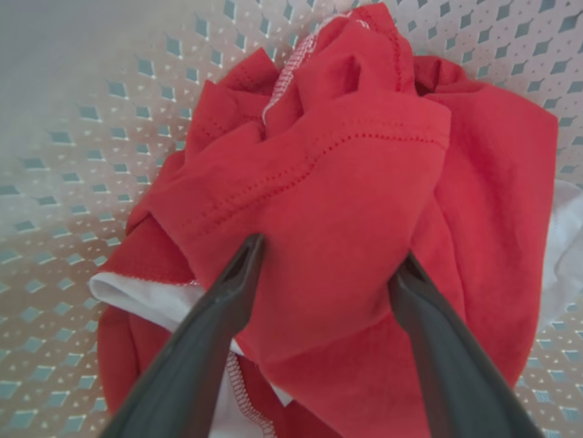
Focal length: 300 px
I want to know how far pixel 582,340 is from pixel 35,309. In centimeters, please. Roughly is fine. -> In the real scene, pixel 582,340 and pixel 35,309 are separated by 24 cm, point to point.
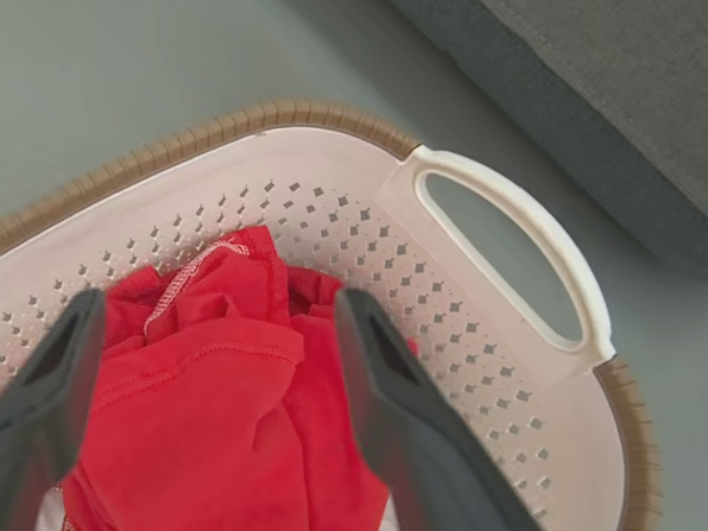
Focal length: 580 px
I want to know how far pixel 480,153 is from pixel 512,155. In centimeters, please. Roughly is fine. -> In the real scene, pixel 480,153 and pixel 512,155 are separated by 3 cm, point to point.
